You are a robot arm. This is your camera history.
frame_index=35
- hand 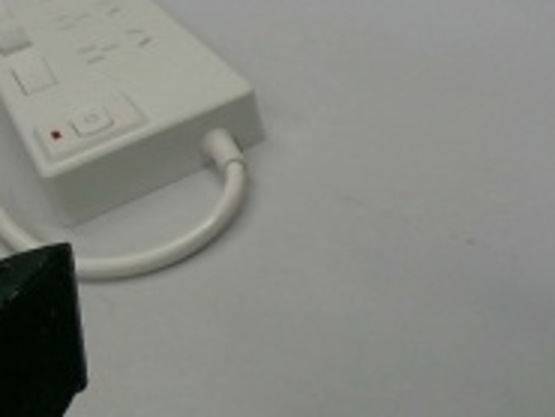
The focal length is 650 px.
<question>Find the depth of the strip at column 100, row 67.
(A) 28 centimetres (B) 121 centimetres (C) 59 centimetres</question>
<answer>A</answer>
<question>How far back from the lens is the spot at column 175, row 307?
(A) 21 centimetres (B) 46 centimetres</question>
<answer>A</answer>
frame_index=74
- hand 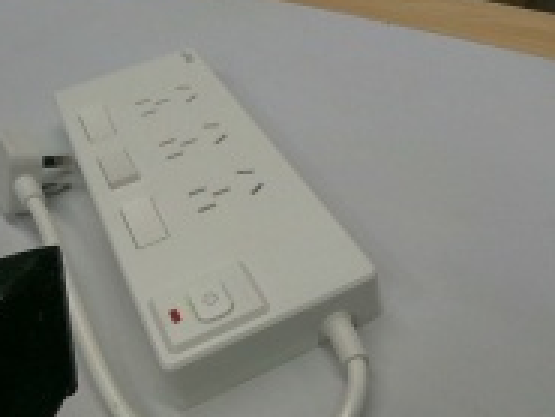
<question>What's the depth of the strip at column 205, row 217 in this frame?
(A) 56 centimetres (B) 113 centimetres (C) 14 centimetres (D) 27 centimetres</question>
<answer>D</answer>
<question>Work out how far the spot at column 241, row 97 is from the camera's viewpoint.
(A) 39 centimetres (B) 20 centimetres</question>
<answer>A</answer>
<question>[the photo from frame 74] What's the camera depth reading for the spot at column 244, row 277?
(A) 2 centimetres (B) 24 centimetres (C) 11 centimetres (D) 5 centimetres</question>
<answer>B</answer>
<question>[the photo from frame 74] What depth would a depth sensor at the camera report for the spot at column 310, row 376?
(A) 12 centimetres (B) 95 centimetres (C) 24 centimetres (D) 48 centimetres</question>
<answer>C</answer>
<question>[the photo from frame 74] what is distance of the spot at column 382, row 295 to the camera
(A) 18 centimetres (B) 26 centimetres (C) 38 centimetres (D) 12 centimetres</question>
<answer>B</answer>
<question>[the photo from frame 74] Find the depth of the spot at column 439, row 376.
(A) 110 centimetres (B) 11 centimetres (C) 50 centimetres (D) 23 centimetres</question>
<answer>D</answer>
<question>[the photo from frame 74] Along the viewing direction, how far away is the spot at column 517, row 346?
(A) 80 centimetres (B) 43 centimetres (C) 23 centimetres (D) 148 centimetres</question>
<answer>C</answer>
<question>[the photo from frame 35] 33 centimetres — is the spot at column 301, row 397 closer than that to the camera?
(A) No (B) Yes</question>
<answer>B</answer>
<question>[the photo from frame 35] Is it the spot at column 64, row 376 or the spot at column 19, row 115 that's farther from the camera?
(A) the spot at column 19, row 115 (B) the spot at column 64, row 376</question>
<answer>A</answer>
